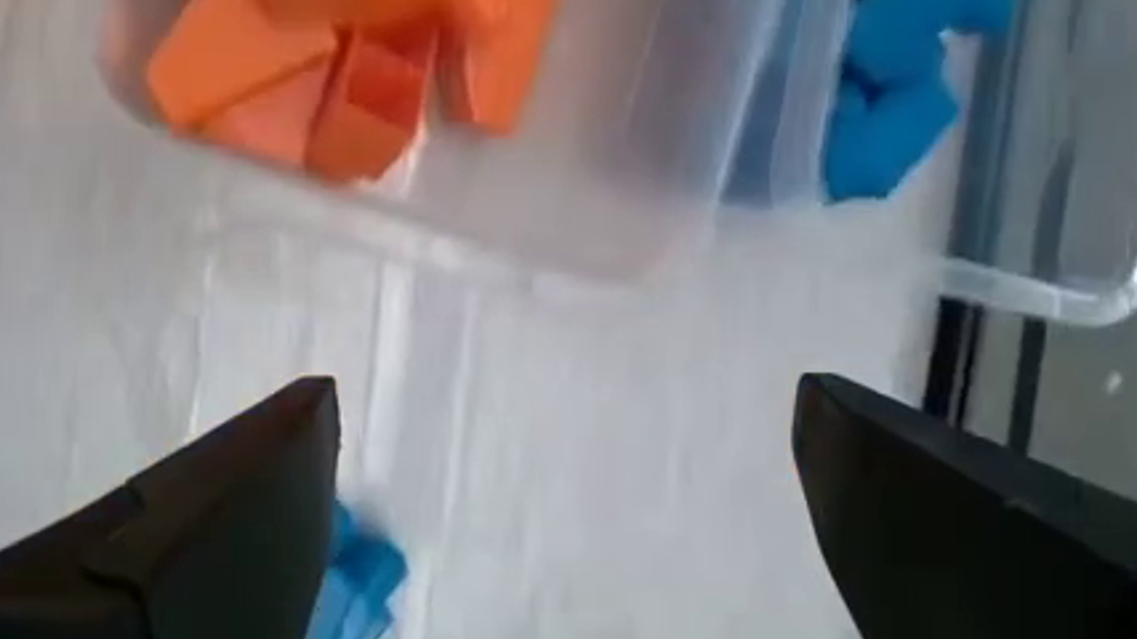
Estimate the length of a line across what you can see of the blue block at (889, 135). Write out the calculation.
True size ≈ 4.2 cm
Edge pixels: (881, 96), (899, 182)
Apparent size = √((899 − 881)² + (182 − 96)²) = 88 px
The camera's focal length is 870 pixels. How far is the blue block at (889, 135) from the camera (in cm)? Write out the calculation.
Distance from the camera = focal length × true size ÷ apparent size = 870 × 4.2 ÷ 88 = 41.5 cm
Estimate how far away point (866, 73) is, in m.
0.37
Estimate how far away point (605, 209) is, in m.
0.42
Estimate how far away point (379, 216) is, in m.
0.38
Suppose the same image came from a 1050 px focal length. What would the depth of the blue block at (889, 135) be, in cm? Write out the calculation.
Distance from the camera = focal length × true size ÷ apparent size = 1050 × 4.2 ÷ 88 = 50.1 cm
